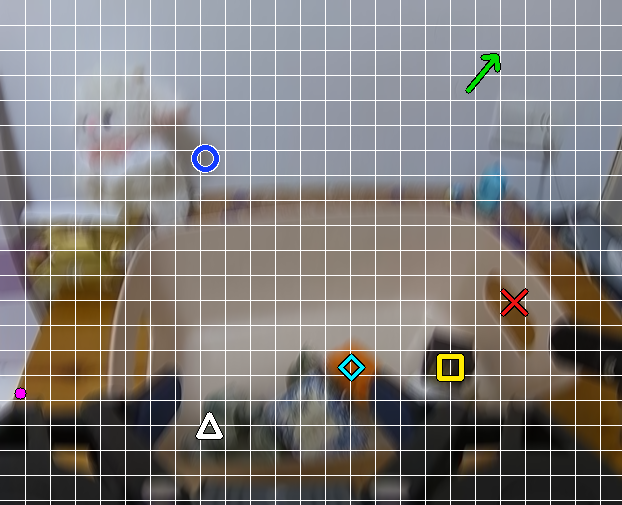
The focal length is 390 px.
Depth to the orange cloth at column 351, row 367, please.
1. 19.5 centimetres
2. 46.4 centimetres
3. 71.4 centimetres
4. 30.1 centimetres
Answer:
4. 30.1 centimetres
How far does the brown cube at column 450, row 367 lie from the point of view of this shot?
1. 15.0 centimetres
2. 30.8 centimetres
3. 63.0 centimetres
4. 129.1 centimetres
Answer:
2. 30.8 centimetres
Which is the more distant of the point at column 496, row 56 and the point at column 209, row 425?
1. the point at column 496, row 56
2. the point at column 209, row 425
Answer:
1. the point at column 496, row 56
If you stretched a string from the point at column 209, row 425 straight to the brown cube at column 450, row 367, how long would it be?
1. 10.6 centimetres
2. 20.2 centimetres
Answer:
2. 20.2 centimetres
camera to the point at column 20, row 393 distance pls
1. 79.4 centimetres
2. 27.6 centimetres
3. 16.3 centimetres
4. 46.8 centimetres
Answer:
2. 27.6 centimetres
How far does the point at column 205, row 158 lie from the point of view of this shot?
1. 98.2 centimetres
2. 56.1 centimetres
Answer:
2. 56.1 centimetres
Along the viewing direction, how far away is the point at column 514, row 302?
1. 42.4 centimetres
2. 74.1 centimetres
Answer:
1. 42.4 centimetres
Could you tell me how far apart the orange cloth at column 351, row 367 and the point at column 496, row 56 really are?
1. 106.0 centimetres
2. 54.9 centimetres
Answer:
2. 54.9 centimetres
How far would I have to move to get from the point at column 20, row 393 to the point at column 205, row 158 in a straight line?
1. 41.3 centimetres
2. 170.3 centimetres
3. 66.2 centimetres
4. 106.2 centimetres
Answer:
1. 41.3 centimetres
